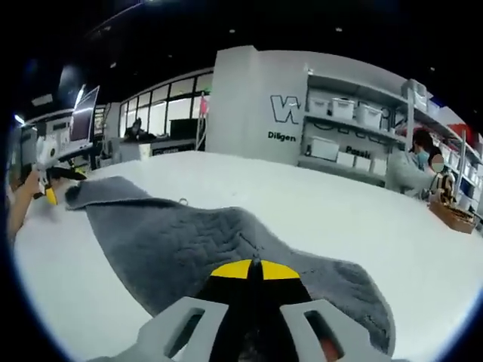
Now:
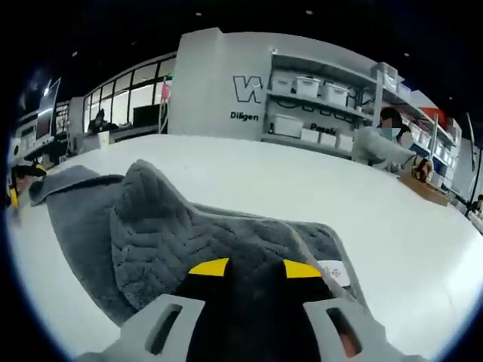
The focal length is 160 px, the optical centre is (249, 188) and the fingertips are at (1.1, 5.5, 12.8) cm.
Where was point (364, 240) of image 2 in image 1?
[387, 273]
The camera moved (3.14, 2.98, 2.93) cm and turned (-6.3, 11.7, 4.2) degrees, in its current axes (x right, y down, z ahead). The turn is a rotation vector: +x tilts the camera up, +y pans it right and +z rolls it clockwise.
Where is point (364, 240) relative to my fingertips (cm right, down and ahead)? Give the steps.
In image 1: (387, 273)
Lens distortion: too large to triangulate
Estimated depth ~ 17.0 cm
Right of the camera ~ 15.7 cm
Down from the camera ~ 7.3 cm
Offset = (right, down, depth) - fingertips = (15.7, 7.3, 17.0) - (1.1, 5.5, 12.8) = (14.6, 1.8, 4.2) cm
Would the fingertips close on that exact spot? no
